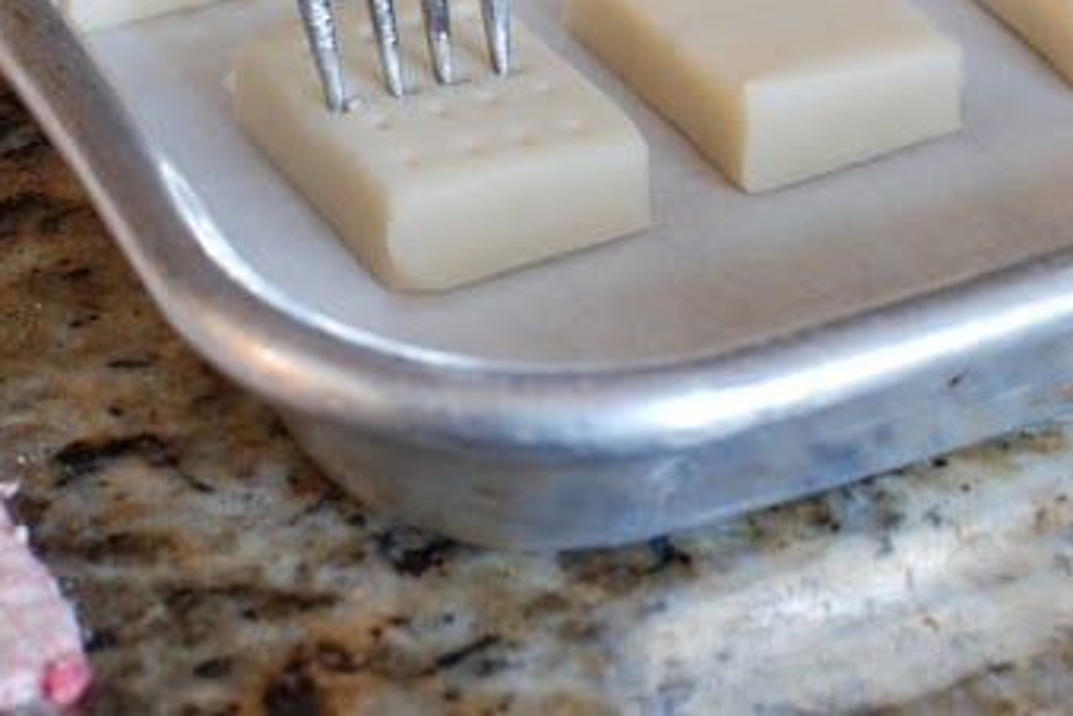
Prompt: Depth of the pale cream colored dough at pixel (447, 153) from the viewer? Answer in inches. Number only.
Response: 16.9

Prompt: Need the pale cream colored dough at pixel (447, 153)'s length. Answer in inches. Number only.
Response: 1.7

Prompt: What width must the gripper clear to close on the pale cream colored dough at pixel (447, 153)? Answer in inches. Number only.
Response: 1.2

